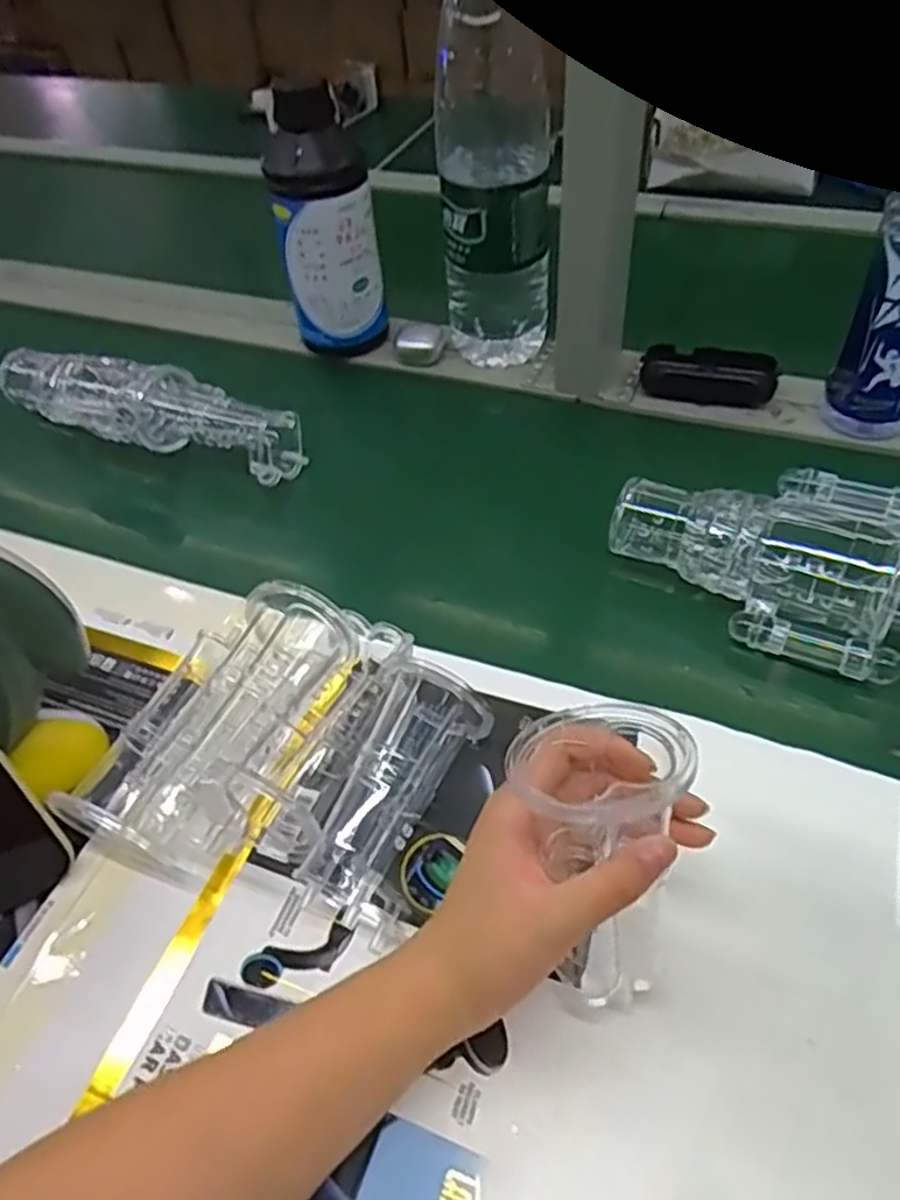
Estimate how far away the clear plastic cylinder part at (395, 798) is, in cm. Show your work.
Opposite edges: (426, 664), (285, 937)
Actual span ≈ 16.4 cm
Span in the image = sqrt((426 - 285)^2 + (937 - 664)^2) = 307 px
Focal length ≈ 780 px
Distance from the camera = focal length * actual span / span in the image = 780 * 16.4 / 307 = 41.7 cm
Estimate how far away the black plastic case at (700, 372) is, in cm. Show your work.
Opposite edges: (639, 370), (777, 383)
Actual span ≈ 12.1 cm
Span in the image = sqrt((777 - 639)^2 + (383 - 370)^2) = 139 px
Distance from the camera = focal length * actual span / span in the image = 780 * 12.1 / 139 = 67.9 cm
